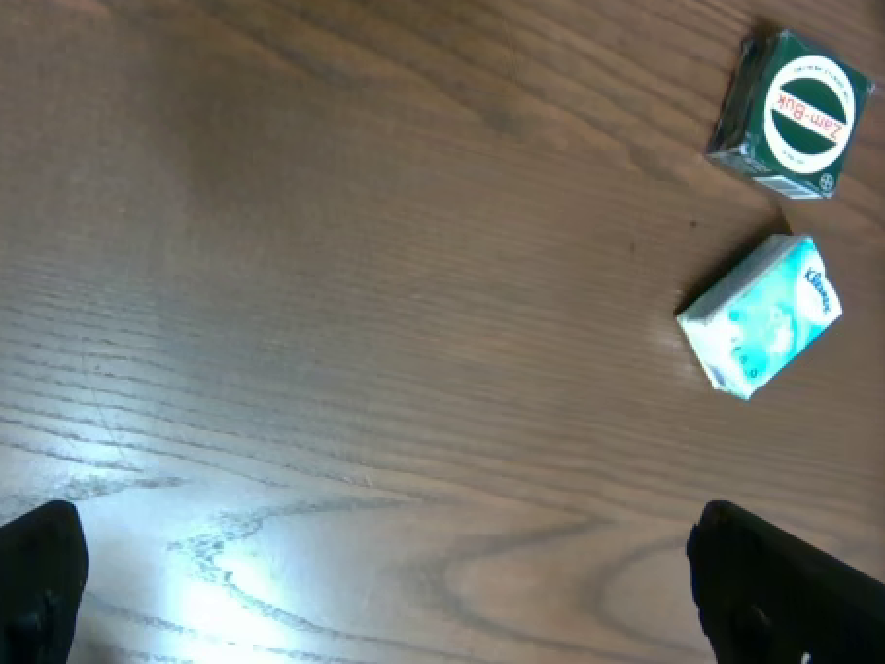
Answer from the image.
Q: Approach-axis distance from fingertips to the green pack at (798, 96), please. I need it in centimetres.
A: roughly 24.9 centimetres
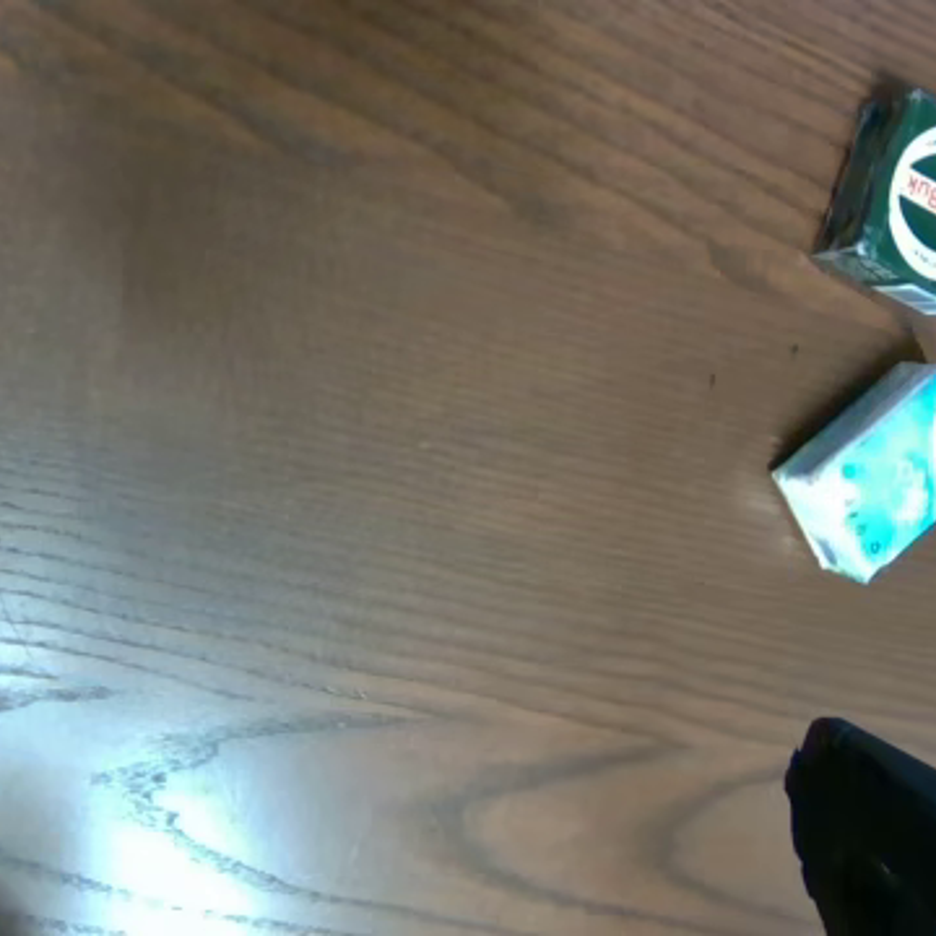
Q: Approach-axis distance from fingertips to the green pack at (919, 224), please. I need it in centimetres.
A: roughly 24.6 centimetres
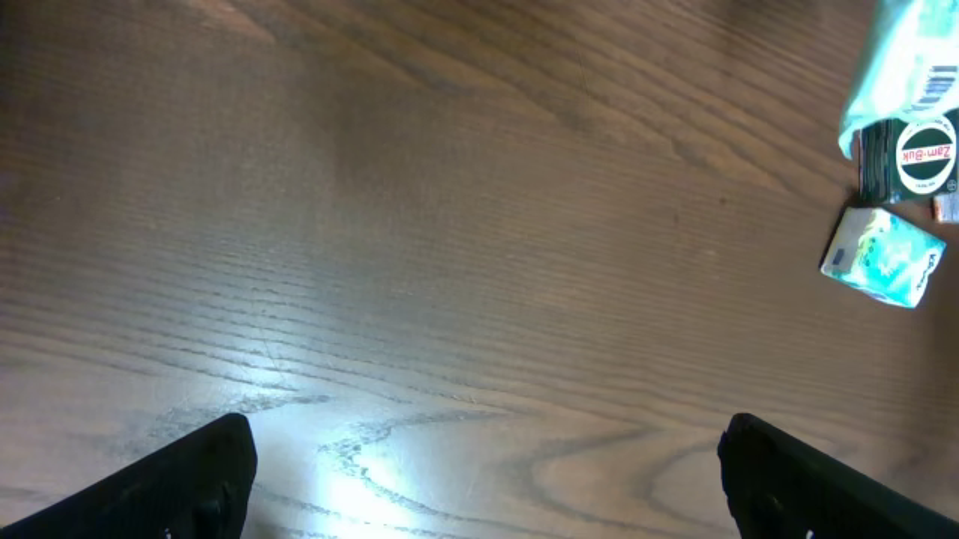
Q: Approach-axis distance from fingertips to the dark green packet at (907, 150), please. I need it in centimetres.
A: roughly 27.4 centimetres
